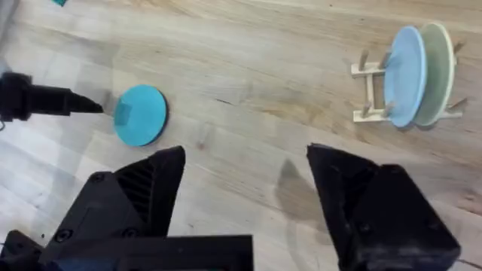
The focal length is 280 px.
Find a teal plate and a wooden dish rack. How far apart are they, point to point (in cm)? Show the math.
Teal plate: pixel (139, 114), depth ≈ 51.1 cm
Wooden dish rack: pixel (370, 94), depth ≈ 38.3 cm
Gap across the image ≈ 37.0 cm
Depth gap = 51.1 - 38.3 = 12.8 cm
Distance = √(gap across the image² + depth gap²) = √(37.0² + 12.8²) = 39.2 cm
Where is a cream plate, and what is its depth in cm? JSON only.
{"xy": [435, 68], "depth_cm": 28.7}
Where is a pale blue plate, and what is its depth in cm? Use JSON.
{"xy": [404, 75], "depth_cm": 31.6}
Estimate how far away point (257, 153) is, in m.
0.43
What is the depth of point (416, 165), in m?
0.36
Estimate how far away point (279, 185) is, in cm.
41.3
